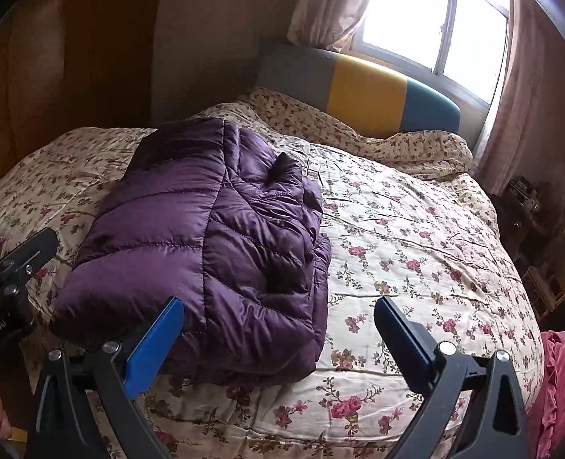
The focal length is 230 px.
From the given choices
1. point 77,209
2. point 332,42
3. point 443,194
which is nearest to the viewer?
point 77,209

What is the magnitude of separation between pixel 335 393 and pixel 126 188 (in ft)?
0.903

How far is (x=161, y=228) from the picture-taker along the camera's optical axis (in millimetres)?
150

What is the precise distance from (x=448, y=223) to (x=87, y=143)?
1.007m

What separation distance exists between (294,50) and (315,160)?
801 millimetres

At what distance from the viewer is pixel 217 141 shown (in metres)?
0.241

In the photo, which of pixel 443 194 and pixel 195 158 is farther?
pixel 443 194

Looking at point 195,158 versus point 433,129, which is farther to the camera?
point 433,129

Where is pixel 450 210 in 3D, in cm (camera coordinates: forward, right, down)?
(49.8, 44.5, -5.2)

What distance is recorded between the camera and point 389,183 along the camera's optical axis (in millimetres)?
521

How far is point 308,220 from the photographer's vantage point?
0.230 meters

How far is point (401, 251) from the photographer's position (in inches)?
13.40

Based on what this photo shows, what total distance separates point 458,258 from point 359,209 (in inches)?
9.11

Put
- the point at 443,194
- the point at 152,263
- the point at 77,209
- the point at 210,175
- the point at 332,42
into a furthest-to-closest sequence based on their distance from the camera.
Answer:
the point at 332,42 → the point at 443,194 → the point at 77,209 → the point at 210,175 → the point at 152,263

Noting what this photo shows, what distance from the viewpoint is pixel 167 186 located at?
0.187 metres

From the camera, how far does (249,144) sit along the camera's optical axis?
255 mm

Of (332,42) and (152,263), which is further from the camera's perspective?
(332,42)

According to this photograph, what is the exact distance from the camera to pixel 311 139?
1033 mm

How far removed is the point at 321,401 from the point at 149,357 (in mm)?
161

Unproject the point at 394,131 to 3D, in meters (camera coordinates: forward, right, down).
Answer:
(0.977, 0.554, -0.483)

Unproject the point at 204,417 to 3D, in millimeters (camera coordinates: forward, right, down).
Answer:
(135, -63, 153)

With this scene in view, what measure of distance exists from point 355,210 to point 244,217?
0.280 meters

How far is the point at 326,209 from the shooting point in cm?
39.1
